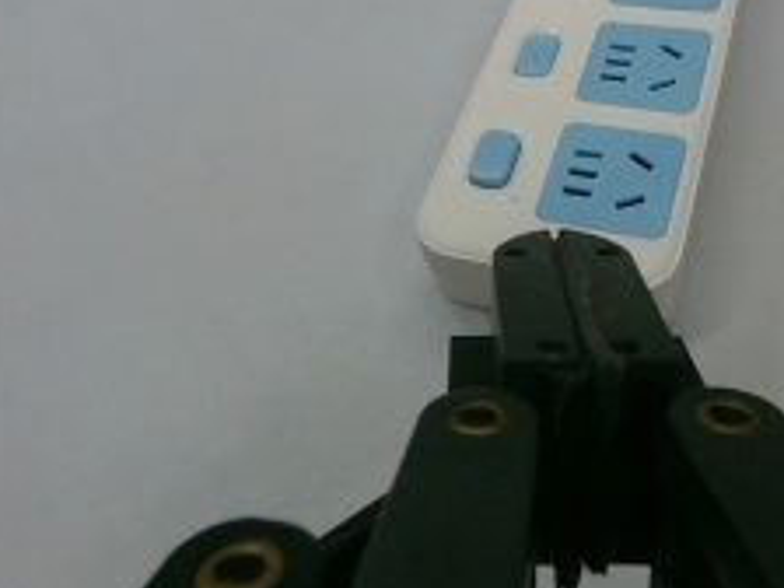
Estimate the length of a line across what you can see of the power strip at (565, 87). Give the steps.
True size ≈ 7.0 cm
Edge pixels: (482, 70), (711, 118)
Apparent size = √((711 - 482)² + (118 - 70)²) = 234 px
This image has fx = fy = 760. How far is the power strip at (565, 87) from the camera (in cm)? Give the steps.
Depth = focal length × true size / apparent size = 760 × 7.0 / 234 = 22.7 cm
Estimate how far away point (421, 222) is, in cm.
20.6
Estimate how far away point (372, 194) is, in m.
0.251
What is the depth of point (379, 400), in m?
0.210
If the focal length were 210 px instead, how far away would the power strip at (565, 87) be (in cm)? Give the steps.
Depth = focal length × true size / apparent size = 210 × 7.0 / 234 = 6.3 cm
